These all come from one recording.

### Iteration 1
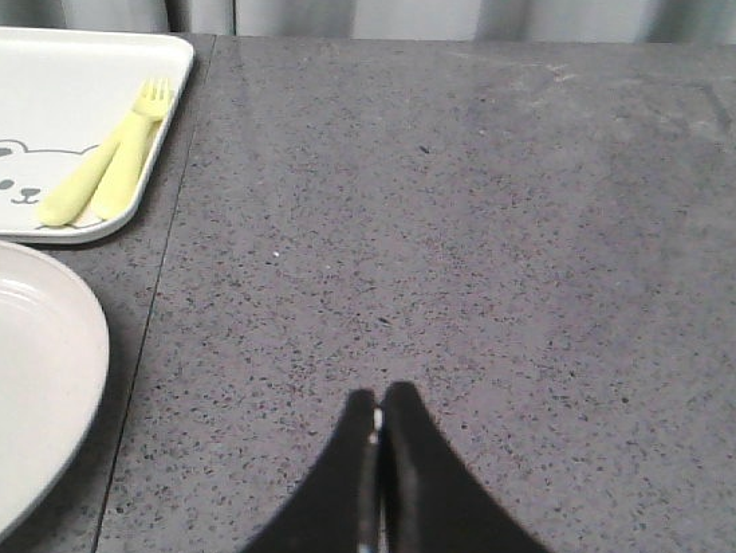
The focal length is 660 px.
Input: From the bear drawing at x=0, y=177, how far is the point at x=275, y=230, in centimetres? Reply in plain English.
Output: The point at x=275, y=230 lies at a distance from the bear drawing at x=0, y=177 of about 18.0 cm.

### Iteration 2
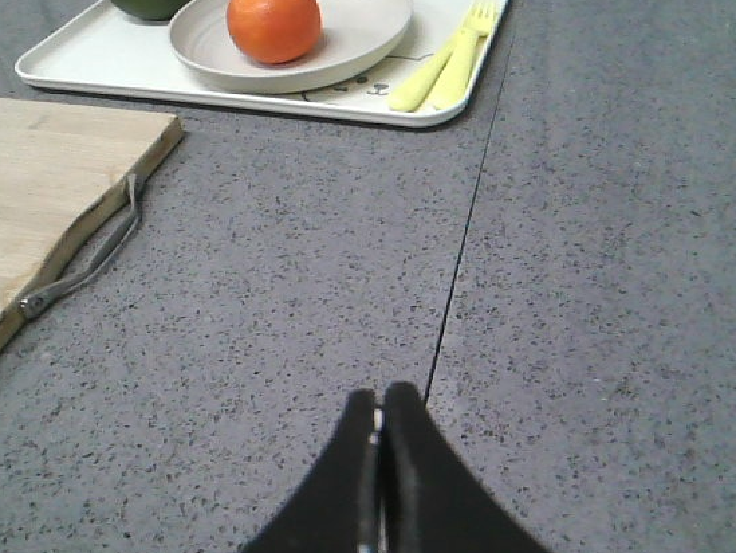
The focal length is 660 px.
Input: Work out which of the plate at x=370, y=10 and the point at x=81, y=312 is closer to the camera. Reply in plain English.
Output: In the comparison between the plate at x=370, y=10 and the point at x=81, y=312, the closer to the camera is the point at x=81, y=312.
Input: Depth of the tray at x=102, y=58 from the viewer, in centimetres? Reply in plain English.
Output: The photo places the tray at x=102, y=58 at a depth of 56.5 cm.
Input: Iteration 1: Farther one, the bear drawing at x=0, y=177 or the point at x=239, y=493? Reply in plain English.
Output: Checking the bear drawing at x=0, y=177 against the point at x=239, y=493, the farther from the camera turns out to be the bear drawing at x=0, y=177.
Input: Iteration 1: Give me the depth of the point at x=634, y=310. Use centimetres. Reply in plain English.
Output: In camera coordinates, the point at x=634, y=310 has a depth of 38.0 cm.
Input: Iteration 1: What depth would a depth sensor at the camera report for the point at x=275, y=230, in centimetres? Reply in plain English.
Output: The point at x=275, y=230 appears at a camera distance of 41.2 cm.
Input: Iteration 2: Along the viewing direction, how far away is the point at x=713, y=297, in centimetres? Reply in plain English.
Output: Along the camera's viewing axis, the point at x=713, y=297 is 33.1 cm out.
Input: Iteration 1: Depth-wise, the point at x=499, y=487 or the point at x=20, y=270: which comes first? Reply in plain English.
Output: Depth-wise, of the point at x=499, y=487 and the point at x=20, y=270, the nearer is the point at x=499, y=487.
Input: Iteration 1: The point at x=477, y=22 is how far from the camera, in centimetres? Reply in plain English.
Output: The camera is separated from the point at x=477, y=22 by 64.0 cm.
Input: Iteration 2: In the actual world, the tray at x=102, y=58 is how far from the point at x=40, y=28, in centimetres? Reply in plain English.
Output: Going straight from the tray at x=102, y=58 to the point at x=40, y=28 covers 11.1 cm.
